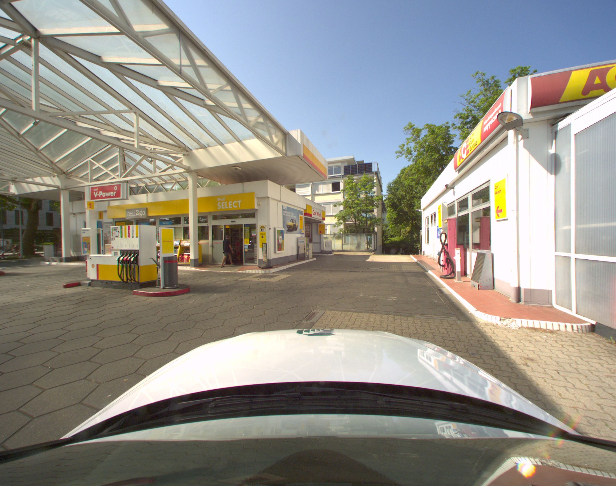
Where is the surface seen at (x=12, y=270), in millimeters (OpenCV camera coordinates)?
(-16340, 1560, 12566)

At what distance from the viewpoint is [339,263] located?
1386 cm

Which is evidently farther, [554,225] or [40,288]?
[40,288]

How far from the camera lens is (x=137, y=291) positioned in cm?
634

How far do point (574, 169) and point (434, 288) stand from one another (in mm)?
3751

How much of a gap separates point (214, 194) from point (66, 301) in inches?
302

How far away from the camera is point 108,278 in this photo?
7219 mm

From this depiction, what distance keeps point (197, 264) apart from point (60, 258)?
11.5 m

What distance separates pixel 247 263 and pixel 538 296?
423 inches

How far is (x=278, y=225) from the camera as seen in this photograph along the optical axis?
12.6 meters

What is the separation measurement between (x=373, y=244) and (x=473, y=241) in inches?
629

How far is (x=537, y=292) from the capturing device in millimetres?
4544

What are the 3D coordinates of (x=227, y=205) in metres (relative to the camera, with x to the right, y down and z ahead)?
(-4.38, -1.84, 11.84)

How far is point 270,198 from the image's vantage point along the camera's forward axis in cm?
1157

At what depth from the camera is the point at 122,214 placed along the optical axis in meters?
14.4

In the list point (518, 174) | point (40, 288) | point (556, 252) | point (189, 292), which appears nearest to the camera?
point (556, 252)

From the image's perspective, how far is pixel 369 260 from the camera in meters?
15.6

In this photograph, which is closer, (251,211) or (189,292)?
(189,292)

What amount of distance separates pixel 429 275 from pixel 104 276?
36.2ft

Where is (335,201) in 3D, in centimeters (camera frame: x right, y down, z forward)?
(294, -503, 2892)

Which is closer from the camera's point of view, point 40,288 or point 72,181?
point 40,288

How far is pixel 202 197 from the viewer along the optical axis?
1234 cm

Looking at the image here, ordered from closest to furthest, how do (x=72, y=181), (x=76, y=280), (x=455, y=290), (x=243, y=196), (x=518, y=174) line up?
(x=518, y=174) < (x=455, y=290) < (x=76, y=280) < (x=243, y=196) < (x=72, y=181)
